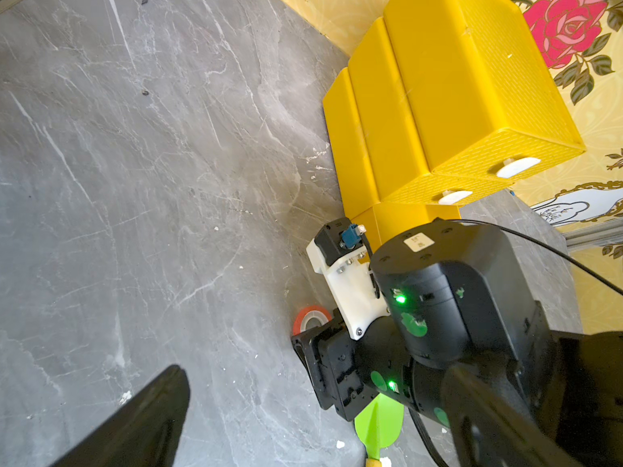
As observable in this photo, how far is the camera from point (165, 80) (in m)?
0.333

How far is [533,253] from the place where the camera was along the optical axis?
0.652 meters

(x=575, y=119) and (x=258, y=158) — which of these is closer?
(x=258, y=158)

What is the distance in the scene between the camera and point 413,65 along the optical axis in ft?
0.942

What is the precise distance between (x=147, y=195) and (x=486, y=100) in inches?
13.23

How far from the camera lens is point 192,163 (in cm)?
32.0

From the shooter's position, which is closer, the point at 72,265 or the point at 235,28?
the point at 72,265

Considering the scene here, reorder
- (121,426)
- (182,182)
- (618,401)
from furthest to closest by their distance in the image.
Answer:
1. (182,182)
2. (618,401)
3. (121,426)

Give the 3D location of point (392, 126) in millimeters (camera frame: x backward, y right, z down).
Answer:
(-313, 95, -117)

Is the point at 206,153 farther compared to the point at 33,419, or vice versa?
the point at 206,153

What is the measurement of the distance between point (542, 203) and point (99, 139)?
971mm

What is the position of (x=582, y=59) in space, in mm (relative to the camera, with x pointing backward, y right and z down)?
(-466, 473, -285)

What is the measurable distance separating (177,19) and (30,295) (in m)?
0.356

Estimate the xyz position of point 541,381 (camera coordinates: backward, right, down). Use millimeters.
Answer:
(-144, 121, 73)

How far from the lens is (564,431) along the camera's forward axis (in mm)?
122

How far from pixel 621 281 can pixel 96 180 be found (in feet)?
3.622

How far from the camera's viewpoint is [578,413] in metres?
0.123

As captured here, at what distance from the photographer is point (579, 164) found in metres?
0.621

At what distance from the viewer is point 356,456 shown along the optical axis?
311mm

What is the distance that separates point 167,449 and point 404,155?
299 millimetres

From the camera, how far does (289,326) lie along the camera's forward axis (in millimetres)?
317

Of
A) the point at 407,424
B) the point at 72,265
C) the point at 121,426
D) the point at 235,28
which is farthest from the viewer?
the point at 235,28

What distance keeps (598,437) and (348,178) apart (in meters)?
0.322
